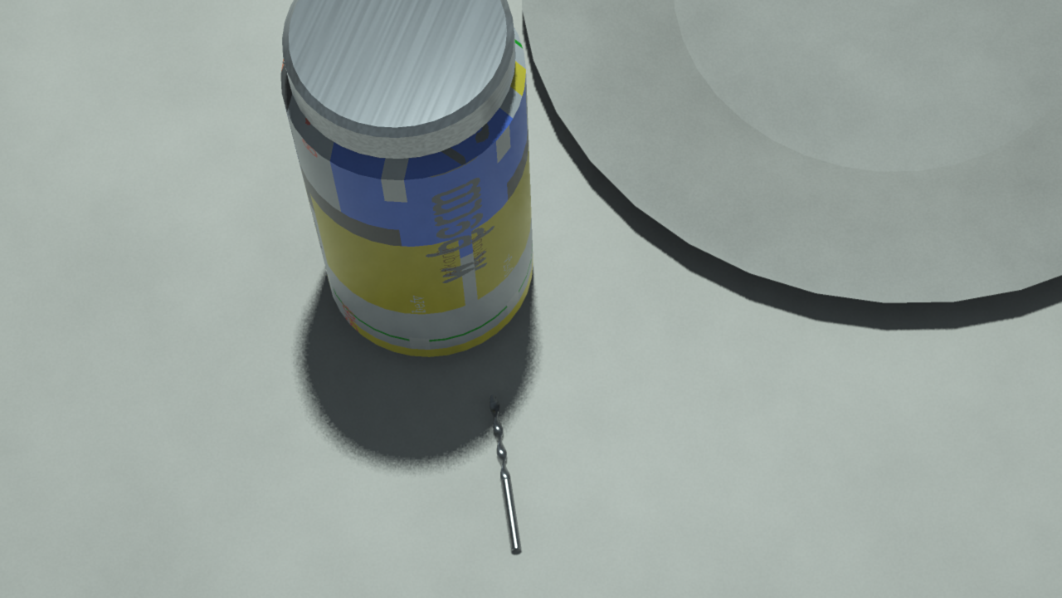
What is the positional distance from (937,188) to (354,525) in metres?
0.22

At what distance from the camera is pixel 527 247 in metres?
0.62

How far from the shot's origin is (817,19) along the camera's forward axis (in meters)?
0.69

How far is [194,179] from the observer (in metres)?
0.68

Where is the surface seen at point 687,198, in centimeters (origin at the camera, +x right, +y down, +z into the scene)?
(5.2, -3.3, 65.4)

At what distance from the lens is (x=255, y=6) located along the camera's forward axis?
0.70 m

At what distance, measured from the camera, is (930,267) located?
64.2 cm

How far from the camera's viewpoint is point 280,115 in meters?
0.69

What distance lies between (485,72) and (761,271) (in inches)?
6.09

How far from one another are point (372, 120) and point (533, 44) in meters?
0.17

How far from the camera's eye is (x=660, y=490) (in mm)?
625

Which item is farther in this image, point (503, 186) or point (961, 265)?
point (961, 265)

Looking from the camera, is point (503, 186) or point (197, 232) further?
point (197, 232)

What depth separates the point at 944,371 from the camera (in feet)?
2.10

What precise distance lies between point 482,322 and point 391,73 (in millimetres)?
126

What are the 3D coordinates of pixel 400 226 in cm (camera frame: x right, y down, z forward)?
(-3.7, -2.0, 55.7)
